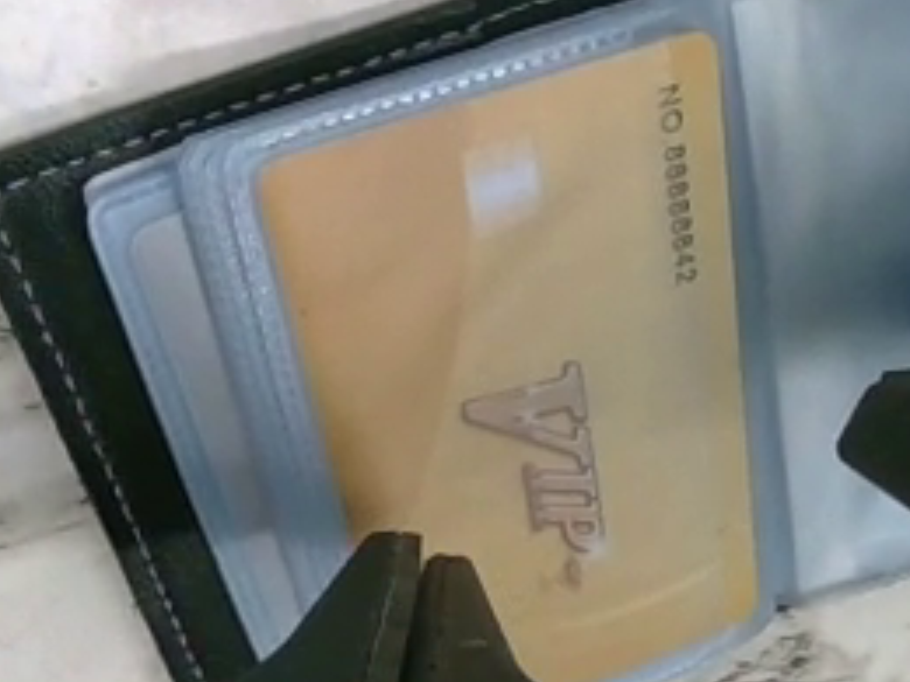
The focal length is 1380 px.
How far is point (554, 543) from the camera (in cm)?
17.8
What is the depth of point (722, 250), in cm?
16.9
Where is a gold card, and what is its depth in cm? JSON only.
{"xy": [502, 260], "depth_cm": 15.8}
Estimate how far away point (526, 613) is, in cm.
18.1
